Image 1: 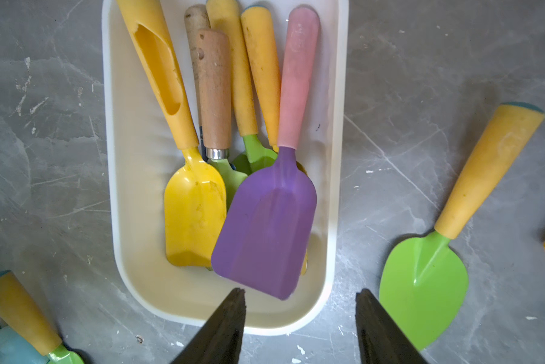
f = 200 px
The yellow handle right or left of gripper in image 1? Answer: Right
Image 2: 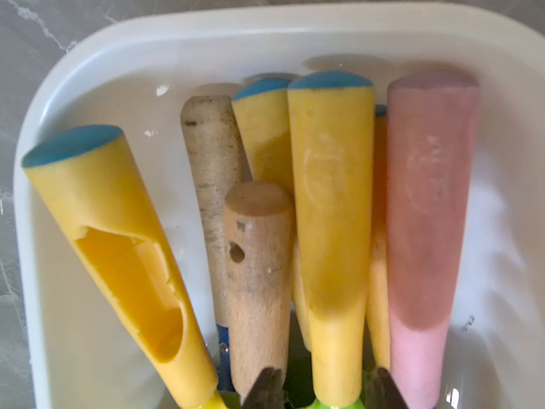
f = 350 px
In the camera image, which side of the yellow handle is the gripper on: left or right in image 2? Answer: Right
